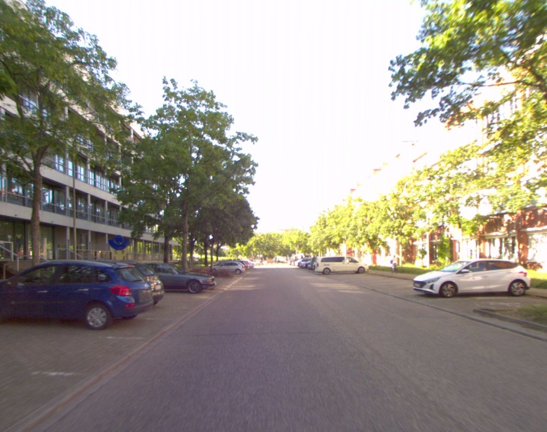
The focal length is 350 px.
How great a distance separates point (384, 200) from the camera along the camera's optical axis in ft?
118

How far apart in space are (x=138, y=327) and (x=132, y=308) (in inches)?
40.3

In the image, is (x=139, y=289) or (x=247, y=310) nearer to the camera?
(x=139, y=289)

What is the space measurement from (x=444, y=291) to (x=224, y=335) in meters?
9.35

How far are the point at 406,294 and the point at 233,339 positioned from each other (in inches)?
420

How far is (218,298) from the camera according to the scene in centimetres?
1531

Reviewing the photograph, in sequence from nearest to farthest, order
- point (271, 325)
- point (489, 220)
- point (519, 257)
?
1. point (271, 325)
2. point (519, 257)
3. point (489, 220)

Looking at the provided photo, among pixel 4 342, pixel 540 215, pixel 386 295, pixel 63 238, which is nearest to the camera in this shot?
pixel 4 342

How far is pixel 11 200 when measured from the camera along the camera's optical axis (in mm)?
25130

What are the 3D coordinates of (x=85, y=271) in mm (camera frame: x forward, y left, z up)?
(7551, 4177, -1240)

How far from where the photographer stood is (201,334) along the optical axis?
7679 millimetres

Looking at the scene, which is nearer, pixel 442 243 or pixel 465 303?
pixel 465 303

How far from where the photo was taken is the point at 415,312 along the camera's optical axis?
34.7 ft

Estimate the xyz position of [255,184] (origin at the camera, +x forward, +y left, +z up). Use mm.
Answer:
(18034, 964, 1502)

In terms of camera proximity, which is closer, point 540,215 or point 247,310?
point 247,310

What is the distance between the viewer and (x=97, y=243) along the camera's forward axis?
37.2 meters

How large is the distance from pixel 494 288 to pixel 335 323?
26.7ft

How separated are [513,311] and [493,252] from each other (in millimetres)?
21689

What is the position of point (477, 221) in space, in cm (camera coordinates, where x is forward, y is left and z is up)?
(2875, -1602, -56)

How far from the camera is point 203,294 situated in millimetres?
16280

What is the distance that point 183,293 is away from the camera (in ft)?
54.6

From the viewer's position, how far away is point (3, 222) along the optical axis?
2650 centimetres

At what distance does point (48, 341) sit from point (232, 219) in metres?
19.4
